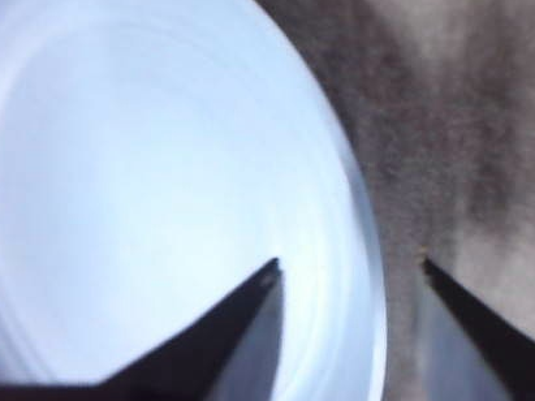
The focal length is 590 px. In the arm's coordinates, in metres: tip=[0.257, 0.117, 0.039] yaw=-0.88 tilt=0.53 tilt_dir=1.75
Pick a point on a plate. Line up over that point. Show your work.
Plate: pixel (134, 142)
Going straight down, the gripper lands at: (417, 253)
Error right in the image: about -0.093 m
Error up in the image: about 0.026 m
Image right, in the arm's axes = (cos(yaw), sin(yaw)) = (cos(-0.88), sin(-0.88)) = (0.637, -0.771)
Image up, in the arm's axes = (-sin(yaw), cos(yaw)) = (0.771, 0.637)
Move = error right * image right + error up * image up = -0.093 * (0.637, -0.771) + 0.026 * (0.771, 0.637) = (-0.039, 0.088) m
Goal = tip + move = (0.257, 0.117) + (-0.039, 0.088) = (0.218, 0.205) m
Distance to move = sqrt((-0.039)^2 + 0.088^2) = 0.096 m
Already lined up (within 0.02 m)? 0.096 >= 0.02, so no
